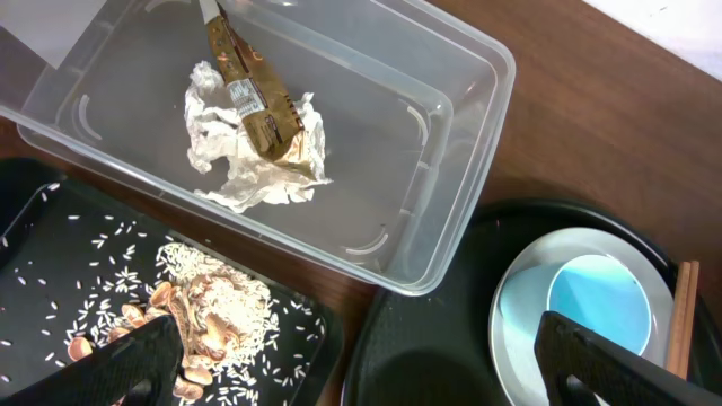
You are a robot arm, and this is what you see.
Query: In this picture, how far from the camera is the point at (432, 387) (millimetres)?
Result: 306 mm or so.
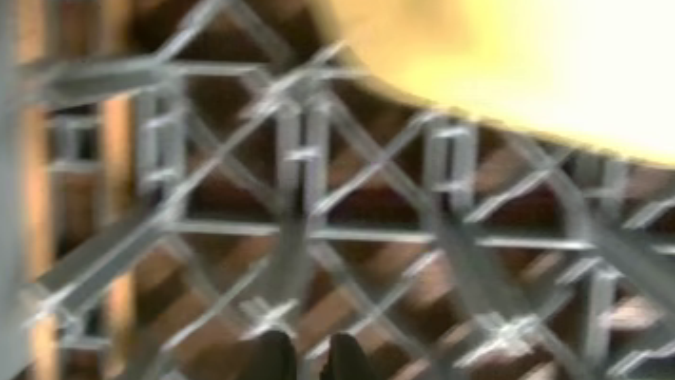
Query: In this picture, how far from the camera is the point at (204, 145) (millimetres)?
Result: 211 mm or so.
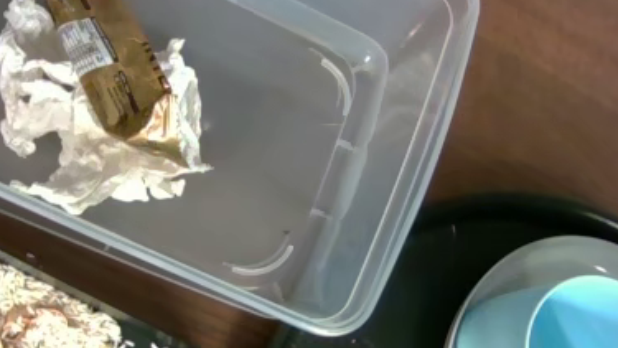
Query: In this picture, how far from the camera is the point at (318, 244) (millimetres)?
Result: 320 mm or so.
